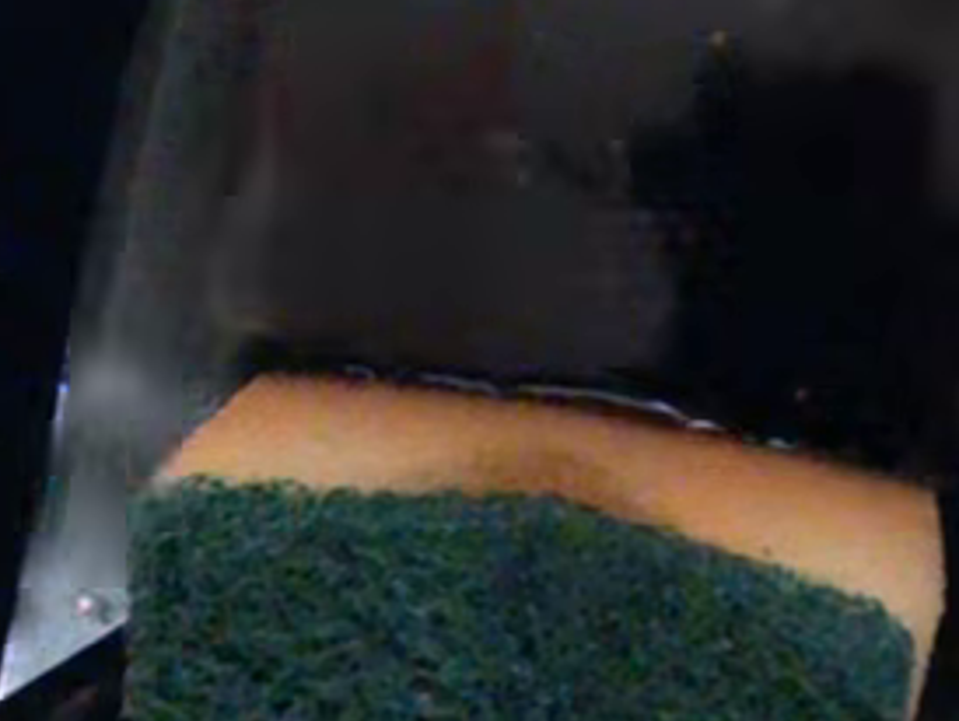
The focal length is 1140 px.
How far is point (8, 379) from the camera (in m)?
0.096
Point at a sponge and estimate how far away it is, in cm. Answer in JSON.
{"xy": [530, 691], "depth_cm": 7.6}
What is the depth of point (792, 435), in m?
0.098
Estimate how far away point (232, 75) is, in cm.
10.0
